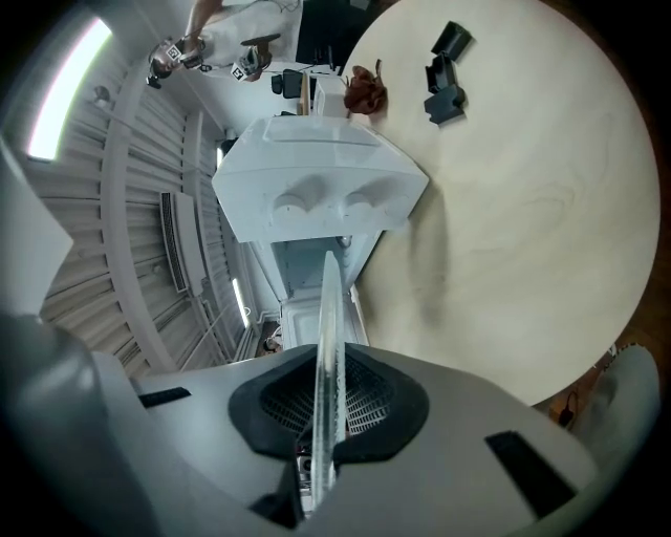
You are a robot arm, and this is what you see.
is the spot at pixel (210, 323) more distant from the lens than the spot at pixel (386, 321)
Yes
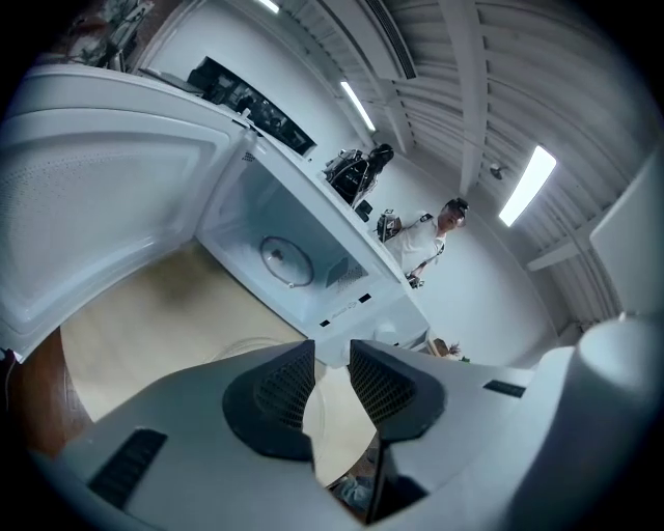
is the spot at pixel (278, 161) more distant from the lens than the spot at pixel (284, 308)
No
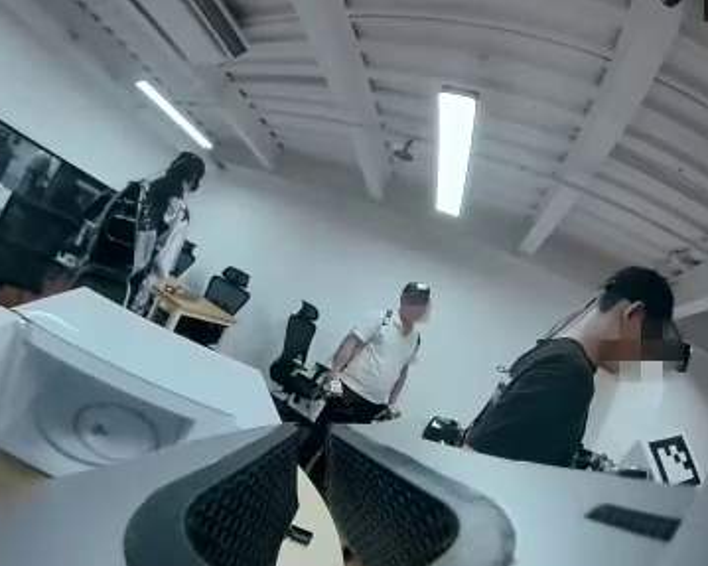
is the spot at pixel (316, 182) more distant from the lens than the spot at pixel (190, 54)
Yes
